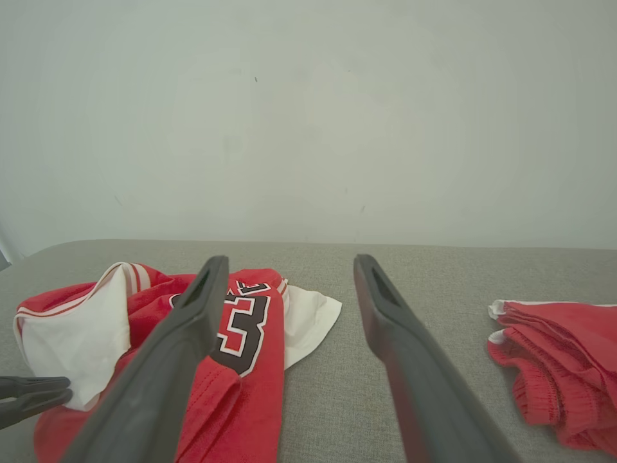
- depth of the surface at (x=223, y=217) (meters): 0.664
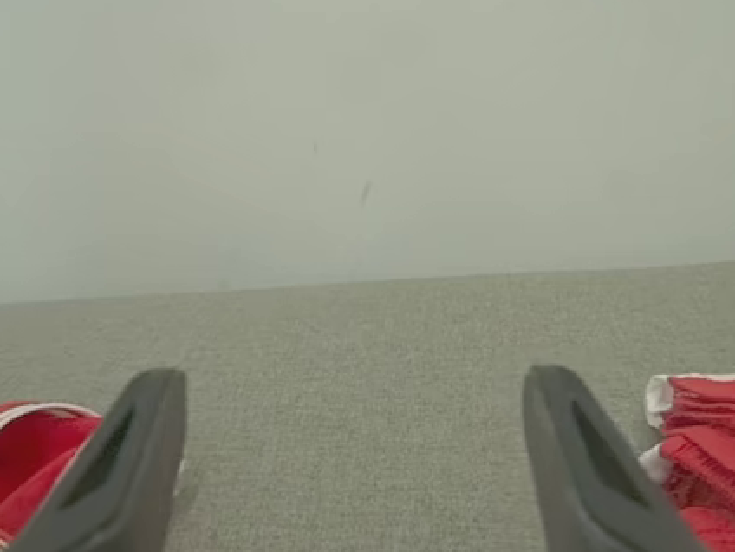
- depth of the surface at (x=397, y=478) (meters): 0.295
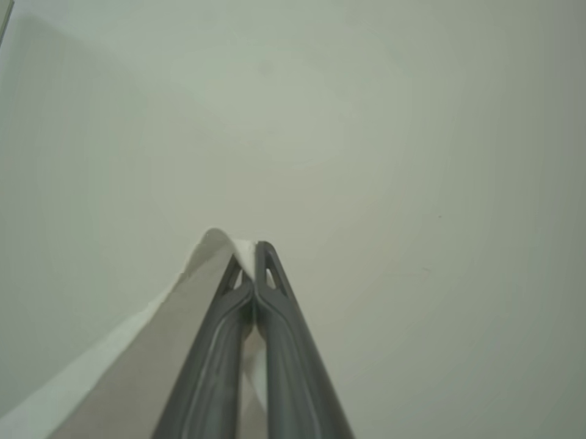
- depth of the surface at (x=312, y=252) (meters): 0.542
